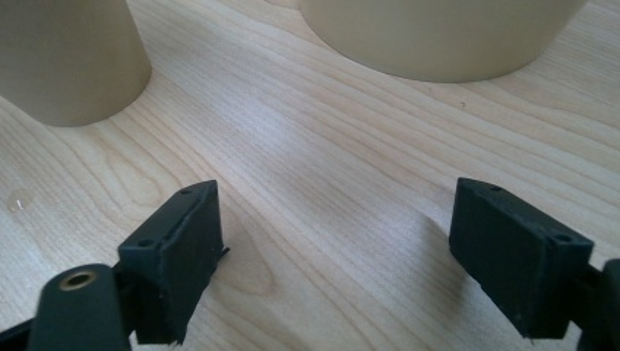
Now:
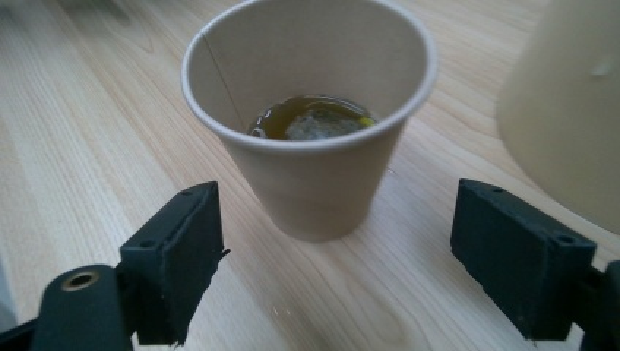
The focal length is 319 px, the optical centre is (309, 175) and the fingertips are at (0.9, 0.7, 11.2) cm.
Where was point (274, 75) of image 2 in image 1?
out of view
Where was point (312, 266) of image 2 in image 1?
[68, 149]
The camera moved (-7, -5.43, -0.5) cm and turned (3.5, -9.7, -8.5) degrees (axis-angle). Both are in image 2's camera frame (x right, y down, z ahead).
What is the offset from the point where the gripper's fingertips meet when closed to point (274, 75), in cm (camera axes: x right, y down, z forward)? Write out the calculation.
In image 1: out of view, so can't triangulate
Depth: about 13.1 cm
Right of the camera = (x - centre x) * depth / focal length = (274 - 309) * 13.1 / 319 = -1.4 cm
Down from the camera = (y - centre y) * depth / focal length = (75 - 175) * 13.1 / 319 = -4.1 cm
From the fingertips = (right, down, depth) - fingertips = (-1.4, -4.1, 13.1) - (0.9, 0.7, 11.2) = (-2.3, -4.8, 1.9) cm
Between the fingers? no
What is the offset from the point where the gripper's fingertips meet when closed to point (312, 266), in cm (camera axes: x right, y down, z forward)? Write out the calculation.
In image 1: (68, 149)
Lens distortion: small
Without the rotation = (68, 149) rotated by (-3.5, 9.7, 8.5) degrees = (149, 142)
Shift in x = 149 - 312 = -163 px
Pixels from centre = 149 - 309 = -160 px
Depth = (focal length * move right - pixels from centre * move ahead) / shift = (319 * (-7) - (-160) * (-0.5)) / (-163) = (-2233 - 80) / (-163) = -2313 / (-163) = 14.2 cm
Right of the camera = (x - centre x) * depth / focal length = (312 - 309) * 14.2 / 319 = 0.1 cm
Down from the camera = (y - centre y) * depth / focal length = (266 - 175) * 14.2 / 319 = 4.1 cm
From the fingertips = (right, down, depth) - fingertips = (0.1, 4.1, 14.2) - (0.9, 0.7, 11.2) = (-0.8, 3.4, 3.0) cm
Between the fingers? no
